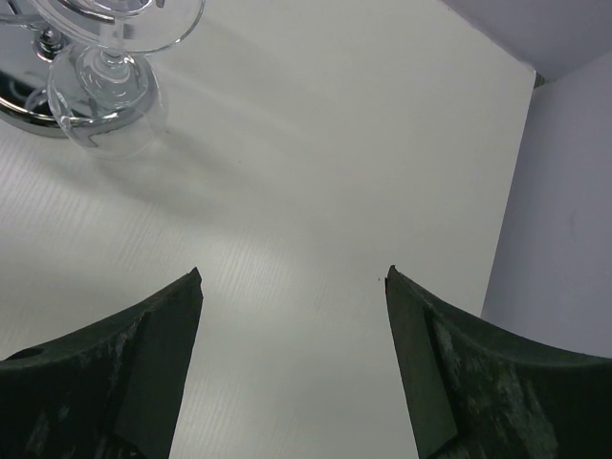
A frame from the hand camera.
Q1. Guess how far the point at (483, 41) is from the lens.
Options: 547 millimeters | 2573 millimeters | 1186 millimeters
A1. 547 millimeters

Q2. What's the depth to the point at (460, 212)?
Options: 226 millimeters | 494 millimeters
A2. 494 millimeters

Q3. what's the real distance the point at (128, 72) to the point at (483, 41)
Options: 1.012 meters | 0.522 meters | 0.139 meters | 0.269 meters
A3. 0.522 meters

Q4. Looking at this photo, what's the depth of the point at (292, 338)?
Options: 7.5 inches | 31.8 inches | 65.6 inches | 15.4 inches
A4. 15.4 inches

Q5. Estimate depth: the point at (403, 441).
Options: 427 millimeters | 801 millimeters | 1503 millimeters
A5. 427 millimeters

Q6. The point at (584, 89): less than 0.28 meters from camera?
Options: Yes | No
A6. No

